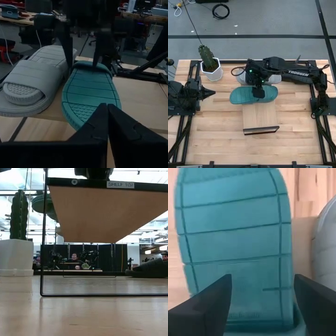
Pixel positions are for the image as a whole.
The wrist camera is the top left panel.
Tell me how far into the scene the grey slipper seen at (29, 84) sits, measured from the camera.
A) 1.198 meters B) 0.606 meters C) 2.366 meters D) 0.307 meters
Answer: D
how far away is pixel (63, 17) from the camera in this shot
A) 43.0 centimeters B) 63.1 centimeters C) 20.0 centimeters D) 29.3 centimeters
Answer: D
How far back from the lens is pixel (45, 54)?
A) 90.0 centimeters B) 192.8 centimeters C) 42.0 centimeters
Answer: C
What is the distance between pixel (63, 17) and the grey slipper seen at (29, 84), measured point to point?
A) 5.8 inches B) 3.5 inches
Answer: A
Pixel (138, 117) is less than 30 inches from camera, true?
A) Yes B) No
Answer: A
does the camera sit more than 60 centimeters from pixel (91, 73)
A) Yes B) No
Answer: B
